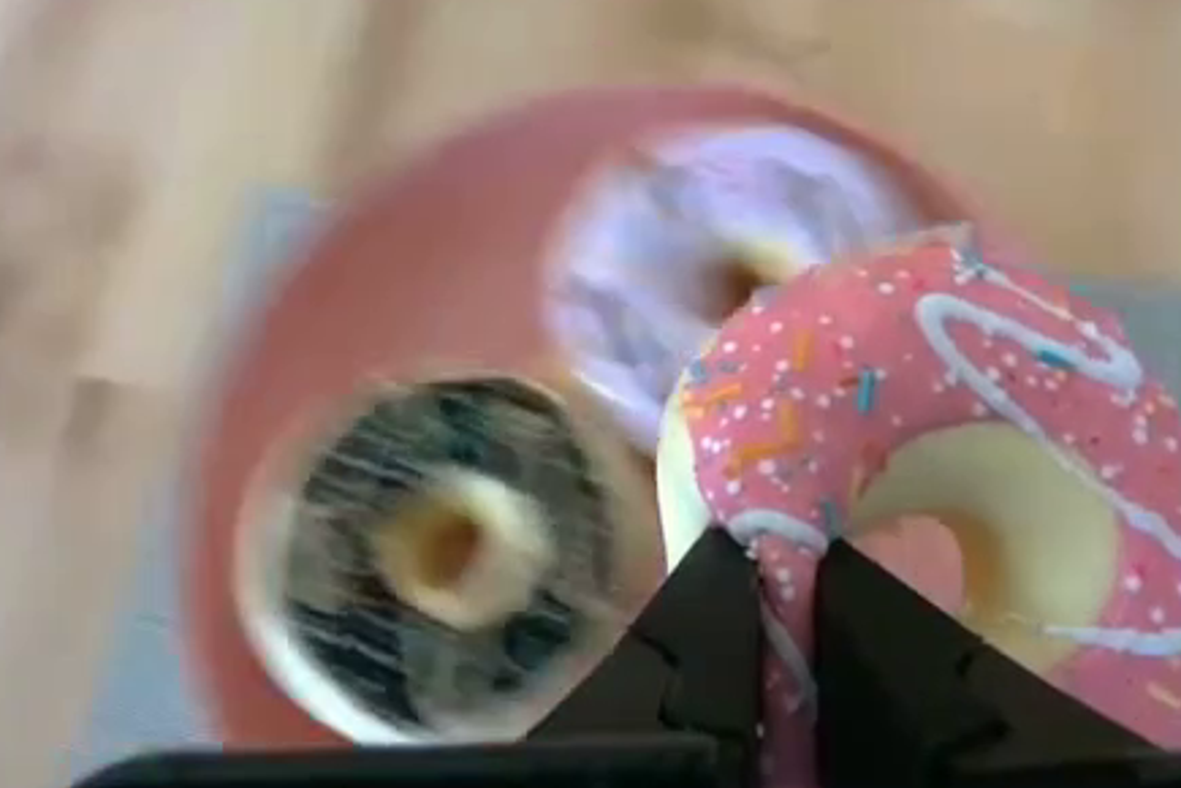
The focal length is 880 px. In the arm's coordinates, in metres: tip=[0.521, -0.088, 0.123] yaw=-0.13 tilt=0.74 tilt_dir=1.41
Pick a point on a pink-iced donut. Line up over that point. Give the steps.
Pink-iced donut: at (973, 460)
Spot straight below the gripper: (788, 565)
Gap right in the picture ~ 0.022 m
Gap up in the picture ~ 0.011 m
Picture right, in the arm's axes = (cos(yaw), sin(yaw)) = (cos(-0.13), sin(-0.13)) = (0.992, -0.130)
Picture up, in the arm's axes = (-sin(yaw), cos(yaw)) = (0.130, 0.992)
Move = gap right * picture right + gap up * picture up = 0.022 * (0.992, -0.130) + 0.011 * (0.130, 0.992) = (0.023, 0.008) m
Goal = tip + move = (0.521, -0.088) + (0.023, 0.008) = (0.544, -0.080) m
Distance to move = sqrt(0.023**2 + 0.008**2) = 0.024 m
Lined up already (within 0.02 m)? 0.024 >= 0.02, so no
